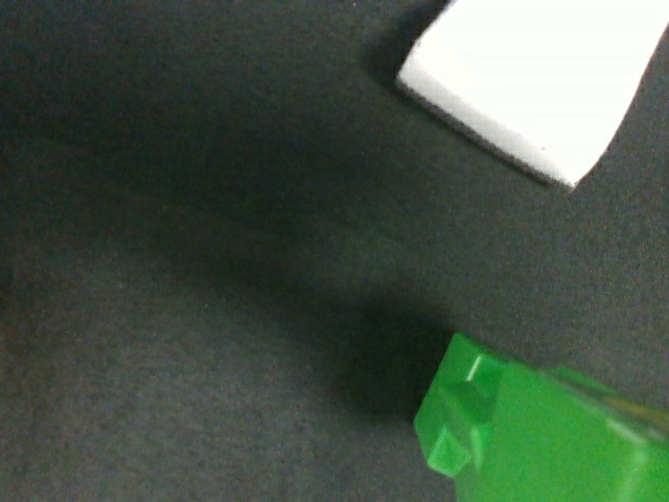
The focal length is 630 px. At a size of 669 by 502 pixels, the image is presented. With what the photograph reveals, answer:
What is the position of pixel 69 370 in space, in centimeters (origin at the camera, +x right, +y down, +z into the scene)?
(-8.1, 3.6, 19.6)

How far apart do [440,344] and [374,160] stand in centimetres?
5.9

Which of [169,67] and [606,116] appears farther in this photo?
[169,67]

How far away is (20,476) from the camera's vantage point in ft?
0.644

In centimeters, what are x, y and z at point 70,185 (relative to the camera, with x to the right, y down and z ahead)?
(-8.0, -2.0, 19.4)

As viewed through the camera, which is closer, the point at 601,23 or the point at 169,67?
the point at 601,23

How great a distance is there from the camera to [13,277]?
0.641 ft

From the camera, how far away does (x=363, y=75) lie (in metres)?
0.192

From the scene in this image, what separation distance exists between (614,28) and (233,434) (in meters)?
0.156

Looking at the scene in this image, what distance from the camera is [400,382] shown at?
0.193 metres

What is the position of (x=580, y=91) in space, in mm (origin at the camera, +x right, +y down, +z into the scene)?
(65, -42, 169)

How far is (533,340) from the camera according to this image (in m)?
0.192

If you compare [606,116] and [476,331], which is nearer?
[606,116]

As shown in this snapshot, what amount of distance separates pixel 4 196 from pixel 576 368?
18.0 cm

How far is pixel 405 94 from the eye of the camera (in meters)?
0.191

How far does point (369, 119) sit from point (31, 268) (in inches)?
4.41

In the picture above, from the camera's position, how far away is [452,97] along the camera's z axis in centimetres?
17.7

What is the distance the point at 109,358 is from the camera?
0.195 meters

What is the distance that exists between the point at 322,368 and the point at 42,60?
0.413ft

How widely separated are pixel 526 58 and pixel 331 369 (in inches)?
4.10

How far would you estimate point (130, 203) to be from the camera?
0.194m
